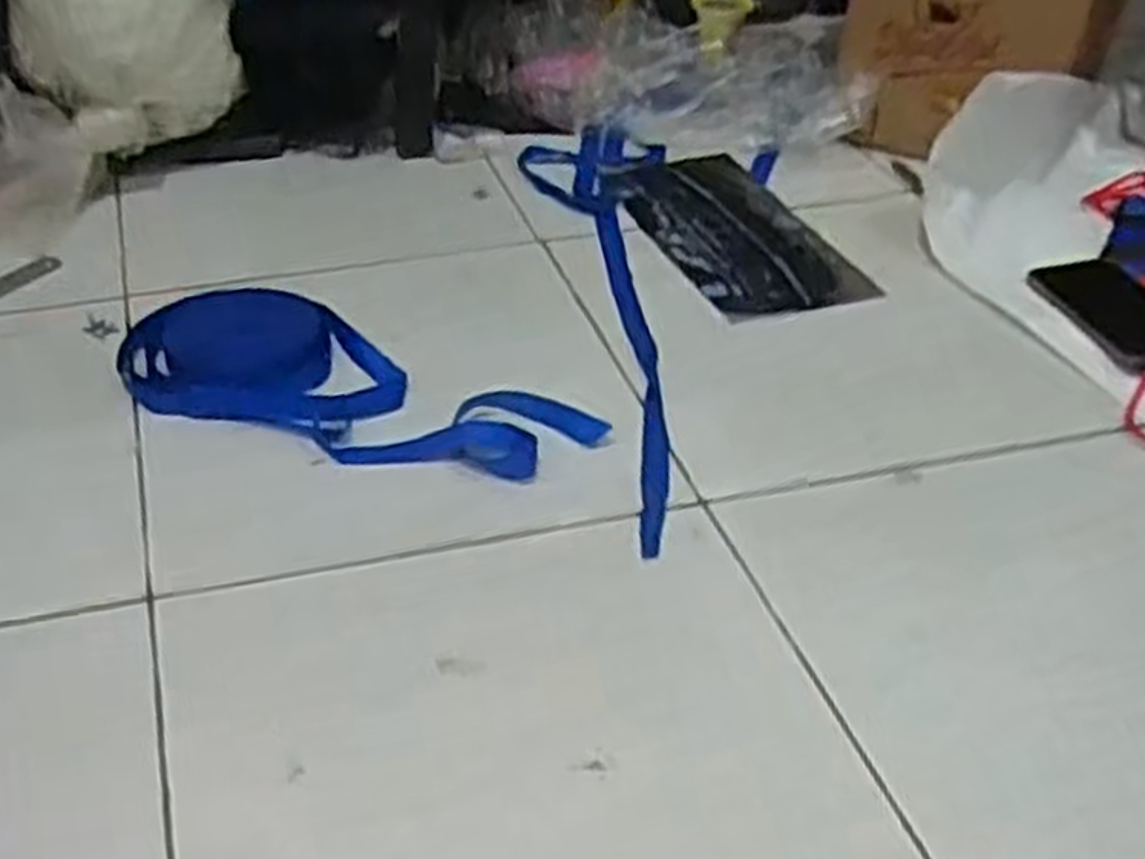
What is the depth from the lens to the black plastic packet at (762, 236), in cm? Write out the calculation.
Edge pixels: (610, 177), (882, 295)
Actual span across the line of sight ≈ 29.3 cm
Span in pixels = √((882 - 610)² + (295 - 177)²) = 296 px
Focal length ≈ 1190 px
Depth = focal length × actual span / span in pixels = 1190 × 29.3 / 296 = 117.8 cm
